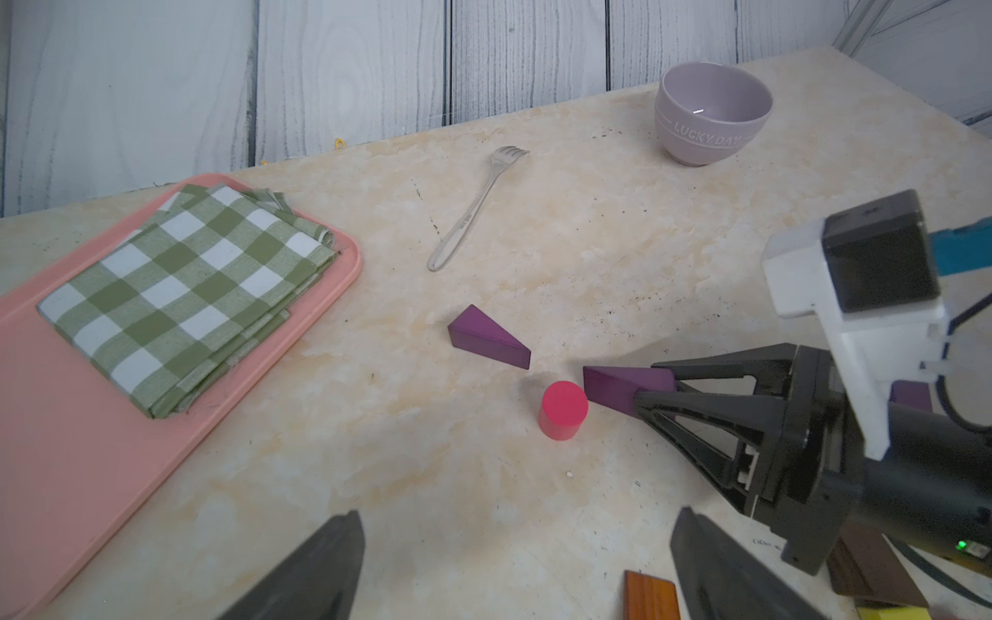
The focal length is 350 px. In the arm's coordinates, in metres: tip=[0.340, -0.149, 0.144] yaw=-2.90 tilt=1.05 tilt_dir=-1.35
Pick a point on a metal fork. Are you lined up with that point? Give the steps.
Metal fork: pixel (504, 156)
Spot straight below the gripper: (499, 550)
Offset right in the image ≈ 0.001 m
Offset up in the image ≈ 0.337 m
Image right, in the arm's axes = (cos(yaw), sin(yaw)) = (cos(-2.90), sin(-2.90)) = (-0.971, -0.239)
Image up, in the arm's axes = (-sin(yaw), cos(yaw)) = (0.239, -0.971)
Move = offset right · image right + offset up · image up = 0.001 · (-0.971, -0.239) + 0.337 · (0.239, -0.971) = (0.080, -0.327) m
Goal = tip + move = (0.340, -0.149) + (0.080, -0.327) = (0.420, -0.476) m
Length of the move = √(0.080² + (-0.327)²) = 0.337 m
Lined up (within 0.02 m)? 0.337 ≥ 0.02, so no
